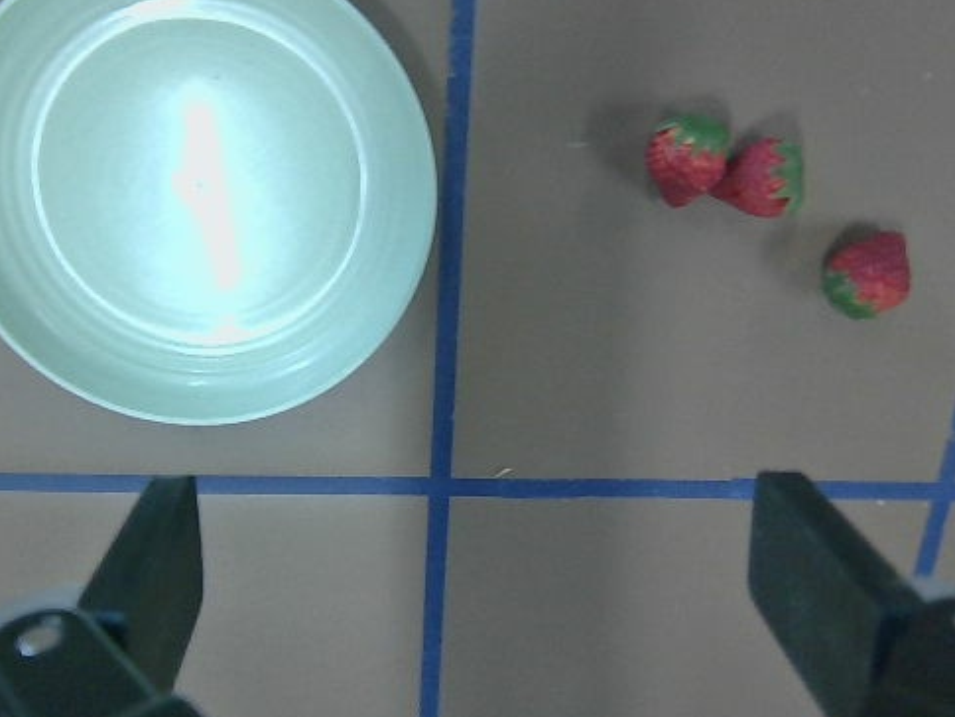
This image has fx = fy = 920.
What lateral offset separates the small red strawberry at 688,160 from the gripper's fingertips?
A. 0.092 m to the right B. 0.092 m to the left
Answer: A. 0.092 m to the right
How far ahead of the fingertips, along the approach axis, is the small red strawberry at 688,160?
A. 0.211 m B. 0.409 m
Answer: A. 0.211 m
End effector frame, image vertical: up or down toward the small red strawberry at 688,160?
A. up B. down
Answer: A. up
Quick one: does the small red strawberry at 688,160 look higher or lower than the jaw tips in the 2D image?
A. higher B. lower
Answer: A. higher
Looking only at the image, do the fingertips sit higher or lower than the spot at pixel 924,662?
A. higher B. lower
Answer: A. higher
